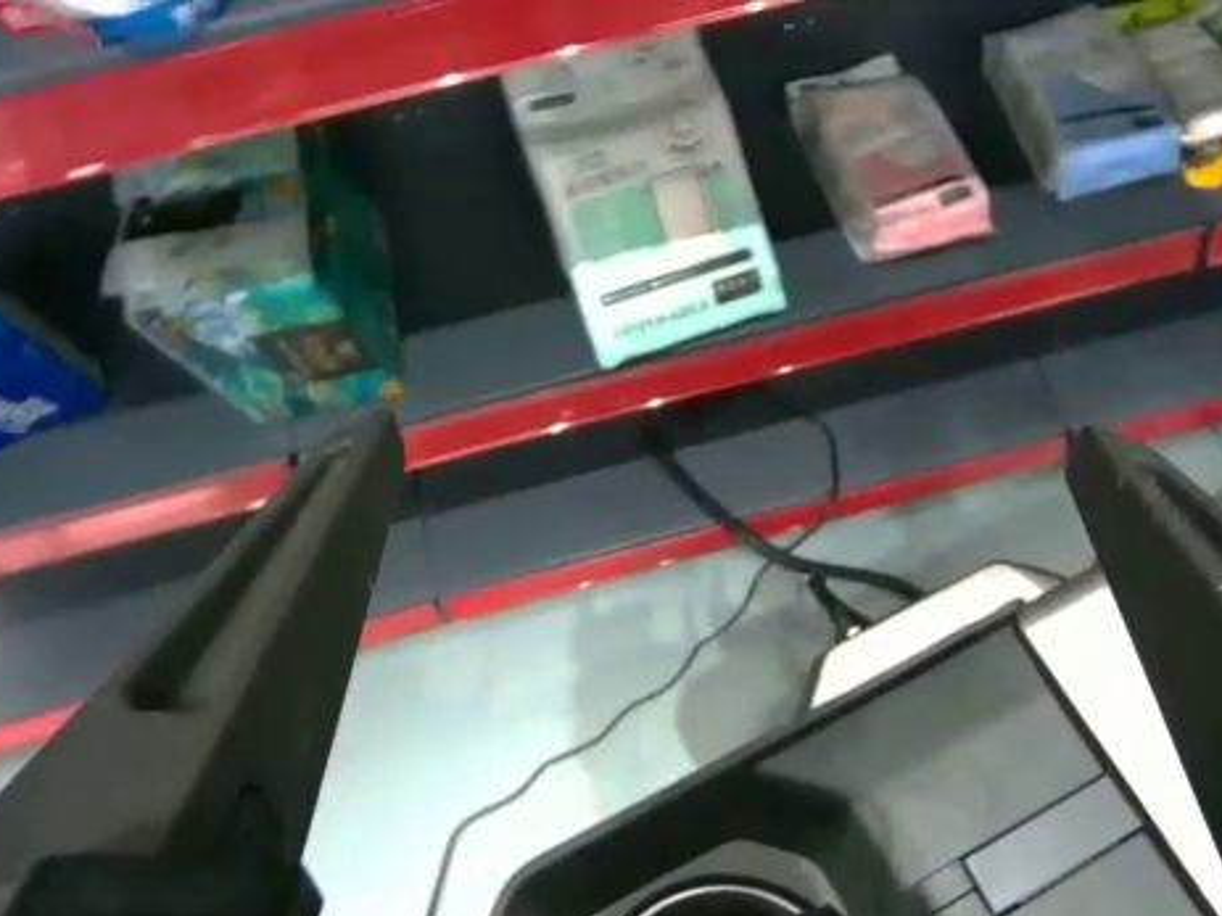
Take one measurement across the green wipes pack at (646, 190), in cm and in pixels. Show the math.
Actual size ≈ 16.7 cm
Opposite edges: (552, 223), (742, 158)
Size in the image = √((742 - 552)² + (223 - 158)²) = 201 px
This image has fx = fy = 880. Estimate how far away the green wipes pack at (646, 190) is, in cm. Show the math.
Distance from the camera = focal length · actual size / size in the image = 880 · 16.7 / 201 = 73.1 cm
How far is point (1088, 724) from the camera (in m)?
0.290
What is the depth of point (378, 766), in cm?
114.3
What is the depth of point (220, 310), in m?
0.594
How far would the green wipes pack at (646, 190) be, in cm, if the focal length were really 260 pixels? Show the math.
Distance from the camera = focal length · actual size / size in the image = 260 · 16.7 / 201 = 21.6 cm
